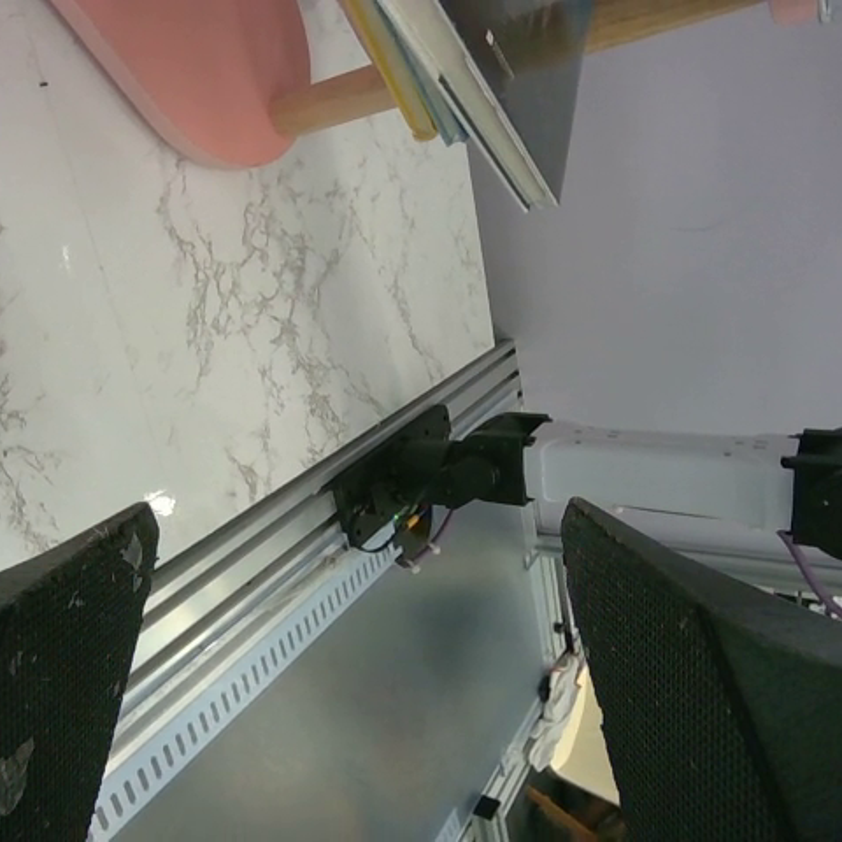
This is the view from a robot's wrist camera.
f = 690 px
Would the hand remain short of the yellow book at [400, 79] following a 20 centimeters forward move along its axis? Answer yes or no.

Yes

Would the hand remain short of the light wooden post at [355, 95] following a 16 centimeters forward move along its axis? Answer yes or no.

Yes

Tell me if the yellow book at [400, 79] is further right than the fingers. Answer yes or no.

Yes

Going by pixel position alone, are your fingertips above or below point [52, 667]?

Above

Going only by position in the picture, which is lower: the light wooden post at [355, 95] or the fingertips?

The fingertips

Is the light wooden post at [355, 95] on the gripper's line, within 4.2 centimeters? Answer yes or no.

No

